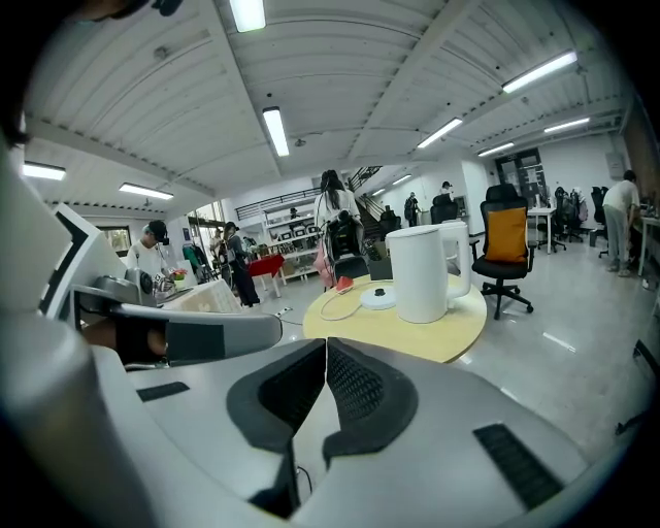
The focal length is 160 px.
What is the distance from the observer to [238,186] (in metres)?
3.54

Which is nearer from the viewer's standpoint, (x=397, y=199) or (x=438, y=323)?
(x=438, y=323)

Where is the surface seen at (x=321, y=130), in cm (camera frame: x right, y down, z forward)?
(-11.3, -241.3, 236.1)

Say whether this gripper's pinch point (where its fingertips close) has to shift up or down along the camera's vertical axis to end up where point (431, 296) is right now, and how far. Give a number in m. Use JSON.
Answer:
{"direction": "down", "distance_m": 0.027}

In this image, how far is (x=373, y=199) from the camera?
18.114 feet

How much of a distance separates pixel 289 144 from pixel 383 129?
1.89 m

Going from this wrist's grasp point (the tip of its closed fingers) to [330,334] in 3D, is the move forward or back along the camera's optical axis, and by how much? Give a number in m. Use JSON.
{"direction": "forward", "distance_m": 0.295}

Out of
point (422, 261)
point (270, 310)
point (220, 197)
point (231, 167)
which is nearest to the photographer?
point (422, 261)

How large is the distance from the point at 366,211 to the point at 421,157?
2.59 metres

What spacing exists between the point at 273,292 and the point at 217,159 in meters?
2.87

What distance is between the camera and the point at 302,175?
12.229 feet

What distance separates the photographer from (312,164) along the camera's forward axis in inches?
145.18

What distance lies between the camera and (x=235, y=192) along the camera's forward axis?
358.5 centimetres

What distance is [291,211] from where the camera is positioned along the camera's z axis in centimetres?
365.6

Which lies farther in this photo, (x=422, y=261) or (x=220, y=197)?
(x=220, y=197)

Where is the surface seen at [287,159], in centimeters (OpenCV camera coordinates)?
(-92.3, -235.9, 314.9)

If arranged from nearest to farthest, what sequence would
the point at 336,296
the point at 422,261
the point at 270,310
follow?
the point at 422,261
the point at 336,296
the point at 270,310

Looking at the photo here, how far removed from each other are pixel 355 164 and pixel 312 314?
442.5cm

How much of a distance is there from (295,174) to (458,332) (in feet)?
14.24

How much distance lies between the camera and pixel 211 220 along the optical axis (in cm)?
442.9

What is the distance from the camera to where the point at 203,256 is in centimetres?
446.8

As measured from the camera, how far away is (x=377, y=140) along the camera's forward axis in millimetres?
2958

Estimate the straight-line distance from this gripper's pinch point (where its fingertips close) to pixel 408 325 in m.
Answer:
0.34

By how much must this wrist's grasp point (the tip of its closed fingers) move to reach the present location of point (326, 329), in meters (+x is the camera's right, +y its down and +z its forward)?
(0.004, 0.142, 0.323)

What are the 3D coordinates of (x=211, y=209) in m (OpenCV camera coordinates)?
(-3.901, -1.762, 4.426)

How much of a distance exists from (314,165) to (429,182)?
3562 mm

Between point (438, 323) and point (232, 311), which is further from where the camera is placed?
point (232, 311)
